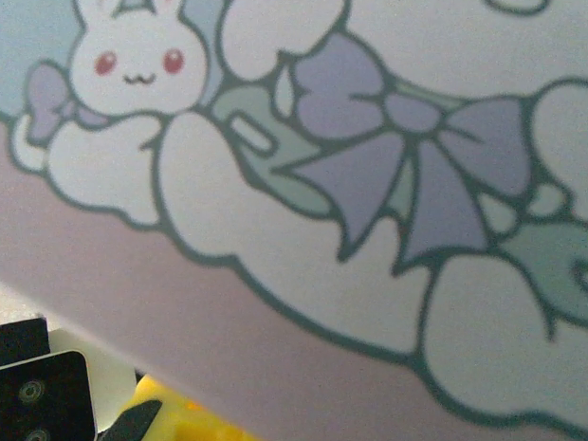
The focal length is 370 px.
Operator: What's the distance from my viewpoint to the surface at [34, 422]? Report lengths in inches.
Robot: 5.4
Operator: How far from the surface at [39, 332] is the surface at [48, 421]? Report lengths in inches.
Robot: 1.3
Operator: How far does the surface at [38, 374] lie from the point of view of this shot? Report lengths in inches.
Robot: 5.5
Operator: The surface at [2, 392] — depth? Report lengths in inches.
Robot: 5.3
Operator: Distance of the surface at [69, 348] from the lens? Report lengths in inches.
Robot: 6.0
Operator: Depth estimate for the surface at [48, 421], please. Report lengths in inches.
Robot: 5.5
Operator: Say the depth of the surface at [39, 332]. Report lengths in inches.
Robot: 5.9
